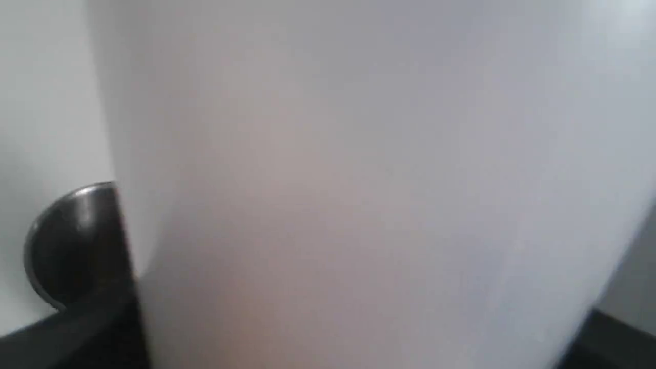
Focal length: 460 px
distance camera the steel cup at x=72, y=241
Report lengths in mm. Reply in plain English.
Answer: The steel cup at x=72, y=241 sits 276 mm from the camera.
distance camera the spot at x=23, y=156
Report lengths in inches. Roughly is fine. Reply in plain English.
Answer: The estimated depth of the spot at x=23, y=156 from the camera is 16 in.
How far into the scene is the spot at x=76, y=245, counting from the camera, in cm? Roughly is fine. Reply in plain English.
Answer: The z-distance from the camera to the spot at x=76, y=245 is 28 cm.
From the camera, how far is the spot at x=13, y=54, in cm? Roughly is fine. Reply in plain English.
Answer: From the lens, the spot at x=13, y=54 is about 49 cm away.
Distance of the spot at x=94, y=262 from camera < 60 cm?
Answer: Yep.
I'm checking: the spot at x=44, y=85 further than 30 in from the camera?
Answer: Nope.
